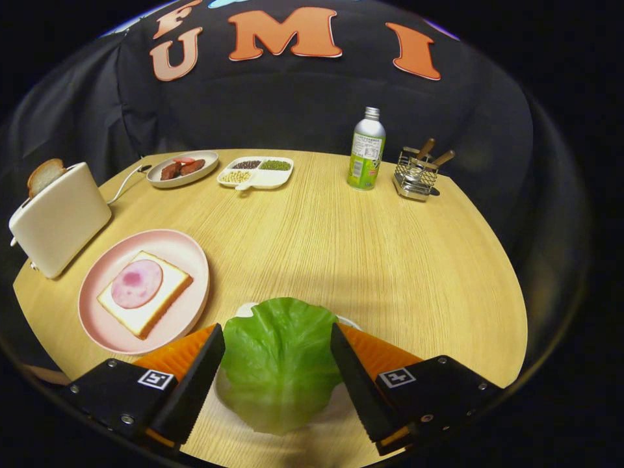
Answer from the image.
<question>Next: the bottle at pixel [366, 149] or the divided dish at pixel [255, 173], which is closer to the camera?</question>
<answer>bottle</answer>
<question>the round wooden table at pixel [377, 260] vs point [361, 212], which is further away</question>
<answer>point [361, 212]</answer>
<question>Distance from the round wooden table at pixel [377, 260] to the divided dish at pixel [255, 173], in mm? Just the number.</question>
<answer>319</answer>
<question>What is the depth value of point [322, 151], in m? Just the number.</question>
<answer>0.678</answer>
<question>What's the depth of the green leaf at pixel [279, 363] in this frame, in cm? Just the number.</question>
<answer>12.6</answer>
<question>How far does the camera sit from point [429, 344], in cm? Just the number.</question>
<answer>18.8</answer>
